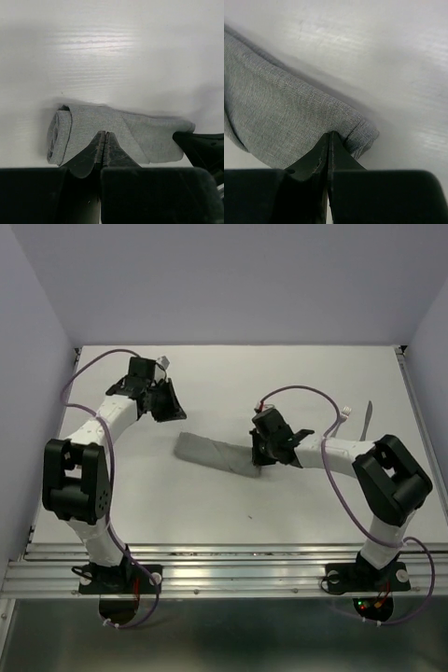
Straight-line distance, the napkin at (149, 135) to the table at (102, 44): 163 mm.
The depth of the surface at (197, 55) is 320 mm.
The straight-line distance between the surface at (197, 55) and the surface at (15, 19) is 282 mm.
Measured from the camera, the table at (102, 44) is 232 mm away.
